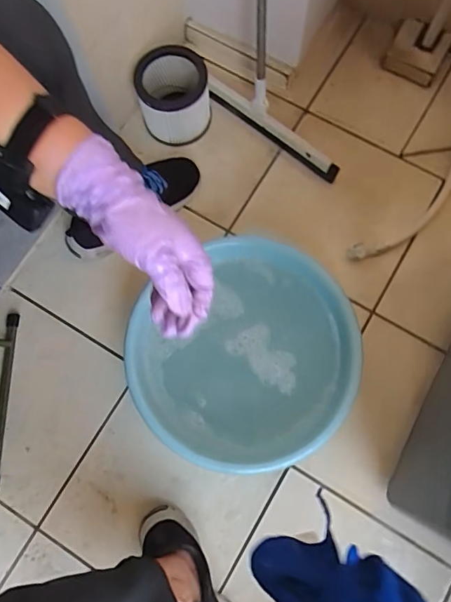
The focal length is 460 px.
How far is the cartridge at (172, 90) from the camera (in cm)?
84.3
